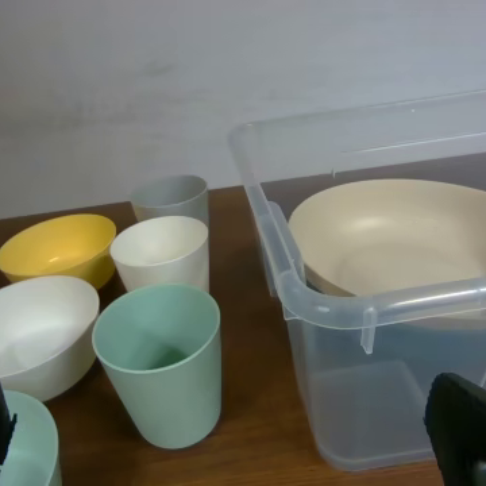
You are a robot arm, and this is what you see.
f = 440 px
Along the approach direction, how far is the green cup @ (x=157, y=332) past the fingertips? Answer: 0.168 meters
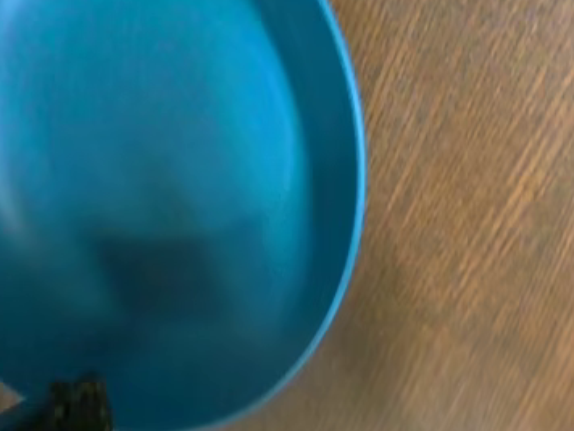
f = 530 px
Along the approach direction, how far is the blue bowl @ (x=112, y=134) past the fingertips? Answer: 0.139 meters
